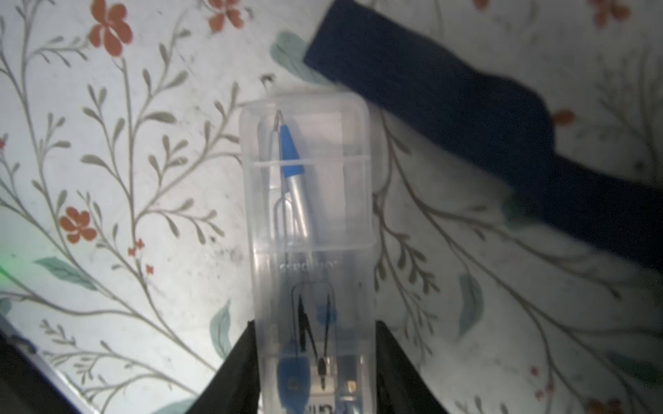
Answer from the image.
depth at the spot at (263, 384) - 65 millimetres
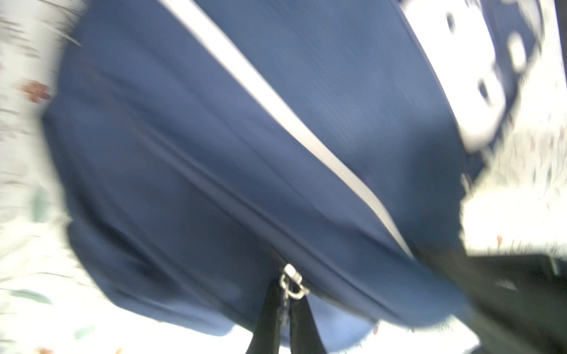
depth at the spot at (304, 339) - 61 millimetres
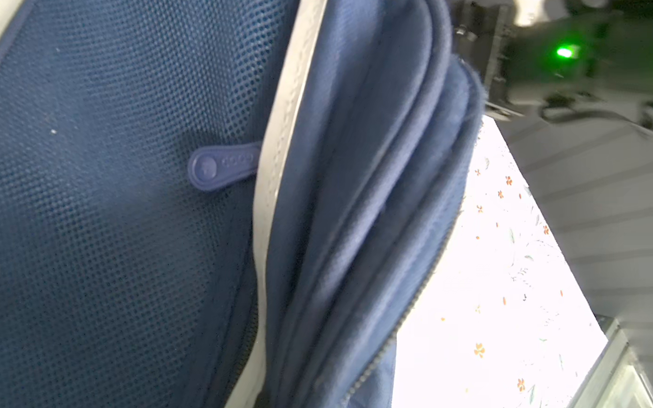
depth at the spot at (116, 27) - 98 millimetres
